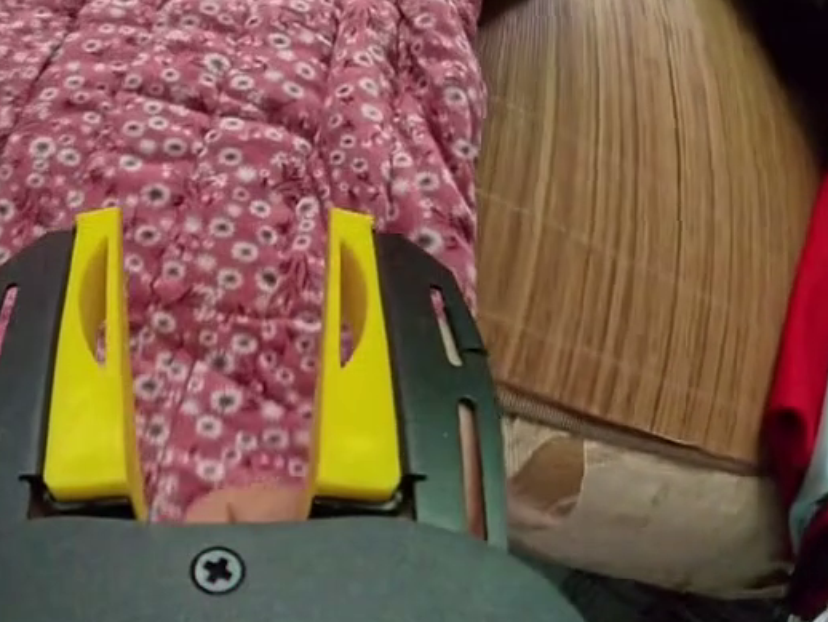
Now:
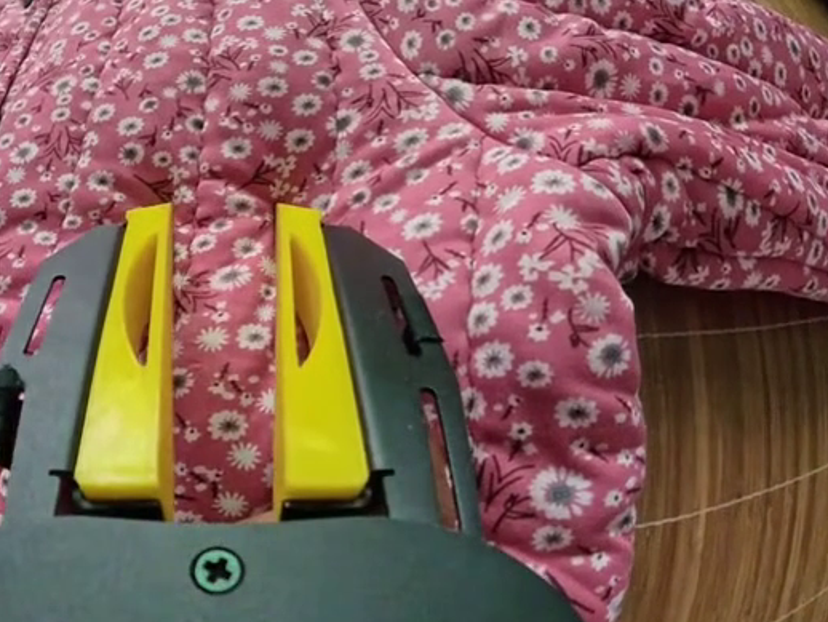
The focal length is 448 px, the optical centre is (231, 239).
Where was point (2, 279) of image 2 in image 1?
out of view
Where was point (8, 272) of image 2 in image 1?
out of view
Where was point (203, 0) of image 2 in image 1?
out of view
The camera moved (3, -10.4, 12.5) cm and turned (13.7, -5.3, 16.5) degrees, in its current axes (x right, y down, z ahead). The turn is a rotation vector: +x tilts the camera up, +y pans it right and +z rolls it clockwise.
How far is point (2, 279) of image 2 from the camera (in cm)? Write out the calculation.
Match in image 1: out of view, so can't triangulate
Depth ≈ 15.8 cm
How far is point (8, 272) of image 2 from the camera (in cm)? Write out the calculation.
Match in image 1: out of view, so can't triangulate
Depth ≈ 15.8 cm
